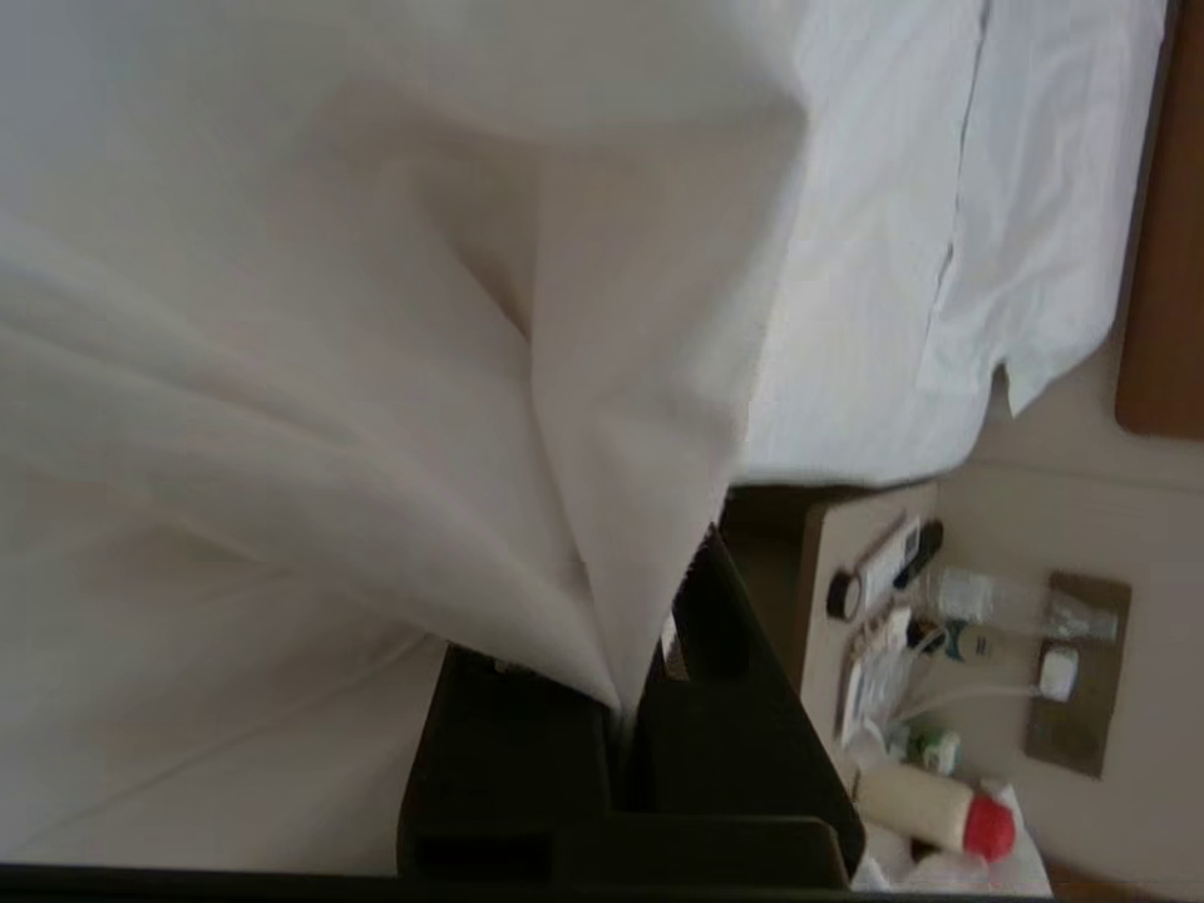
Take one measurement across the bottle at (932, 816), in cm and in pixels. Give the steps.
True span ≈ 7.8 cm
Opposite edges: (925, 840), (946, 779)
Span in the image = √((946 − 925)² + (840 − 779)²) = 65 px
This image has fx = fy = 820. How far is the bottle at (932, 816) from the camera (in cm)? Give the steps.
Distance = focal length × true span / span in the image = 820 × 7.8 / 65 = 98.4 cm
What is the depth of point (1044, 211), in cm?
70.3
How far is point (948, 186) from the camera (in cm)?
71.2
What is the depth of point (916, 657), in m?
1.11
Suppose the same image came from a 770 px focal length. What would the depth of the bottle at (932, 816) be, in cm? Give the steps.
Distance = focal length × true span / span in the image = 770 × 7.8 / 65 = 92.4 cm
